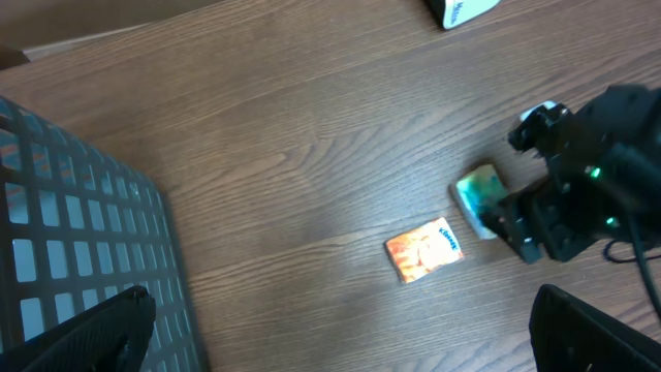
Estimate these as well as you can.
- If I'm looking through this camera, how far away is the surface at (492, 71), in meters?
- Its depth is about 0.433 m.
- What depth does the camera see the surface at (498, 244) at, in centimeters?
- The depth is 39.7 cm.
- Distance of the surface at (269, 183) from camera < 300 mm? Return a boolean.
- False
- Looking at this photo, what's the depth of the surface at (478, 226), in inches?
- I'd estimate 15.4 in.
